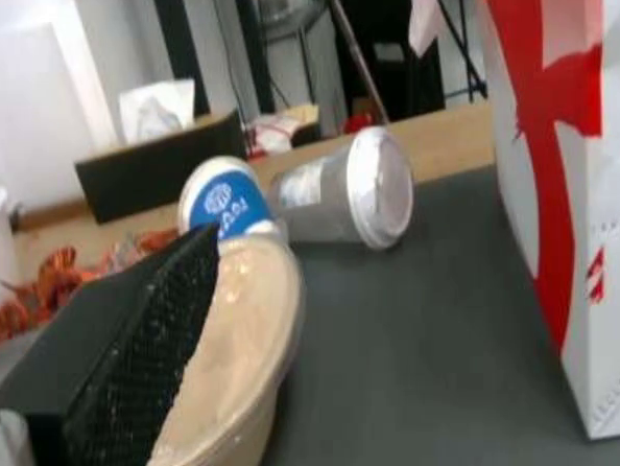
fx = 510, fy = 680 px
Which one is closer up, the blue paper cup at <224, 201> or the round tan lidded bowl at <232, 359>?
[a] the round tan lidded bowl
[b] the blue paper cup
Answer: a
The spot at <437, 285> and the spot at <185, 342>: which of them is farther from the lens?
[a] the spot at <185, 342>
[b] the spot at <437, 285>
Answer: b
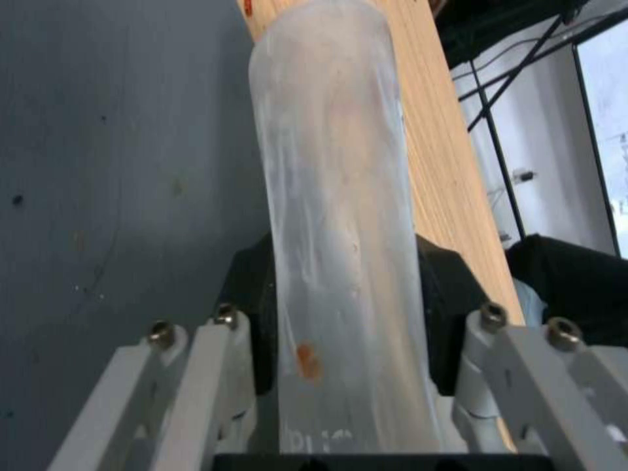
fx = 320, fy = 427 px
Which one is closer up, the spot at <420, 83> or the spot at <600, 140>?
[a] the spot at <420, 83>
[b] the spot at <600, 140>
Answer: a
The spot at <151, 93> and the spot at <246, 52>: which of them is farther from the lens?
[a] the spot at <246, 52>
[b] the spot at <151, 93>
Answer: a
